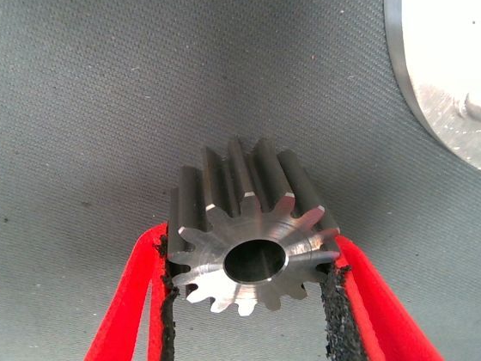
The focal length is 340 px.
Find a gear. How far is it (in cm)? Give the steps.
Location: (252, 229)
Edges: (168, 227), (337, 227)
Size in pixels = 337 − 168 = 169 px
Actual size ≈ 3.9 cm
Depth = focal length × actual size ÷ size in pixels = 340 × 3.9 ÷ 169 = 7.8 cm
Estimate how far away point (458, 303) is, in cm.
14.3
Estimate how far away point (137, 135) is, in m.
0.088
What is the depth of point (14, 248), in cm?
10.4
